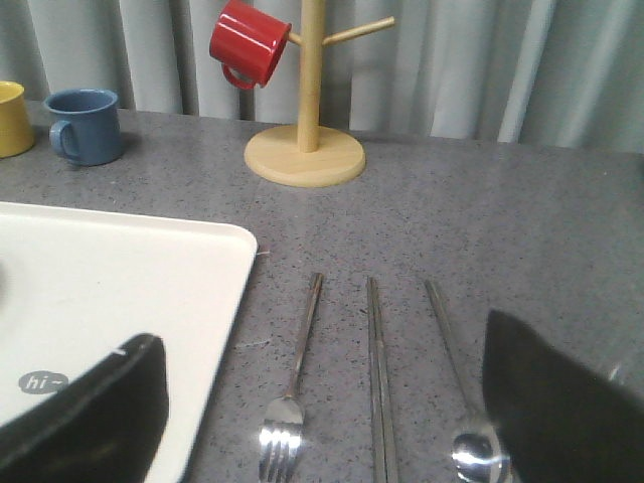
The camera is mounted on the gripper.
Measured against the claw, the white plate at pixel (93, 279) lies left.
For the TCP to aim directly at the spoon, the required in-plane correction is 4in to the right and 6in down.
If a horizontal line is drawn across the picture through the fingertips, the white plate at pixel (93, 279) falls above it.
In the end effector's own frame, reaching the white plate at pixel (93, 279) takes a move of 8in to the left, 4in down and 11in forward.
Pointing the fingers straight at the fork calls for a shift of 1in to the left and 6in down.
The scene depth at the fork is 12in.
